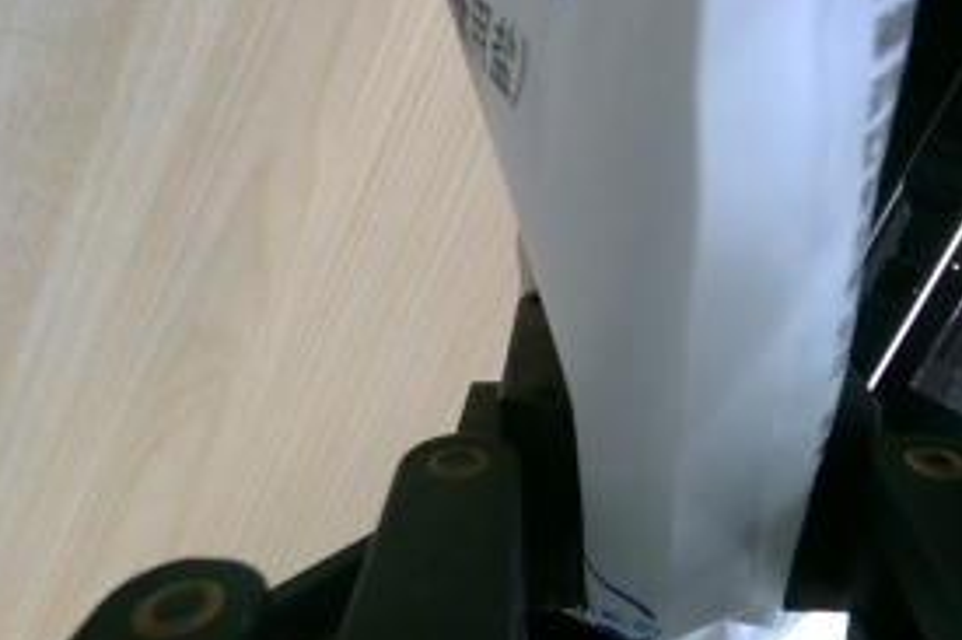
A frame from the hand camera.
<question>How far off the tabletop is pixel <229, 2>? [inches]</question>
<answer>0.0 in</answer>
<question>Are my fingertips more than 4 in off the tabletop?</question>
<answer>Yep</answer>
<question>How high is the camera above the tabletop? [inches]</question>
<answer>6.9 in</answer>
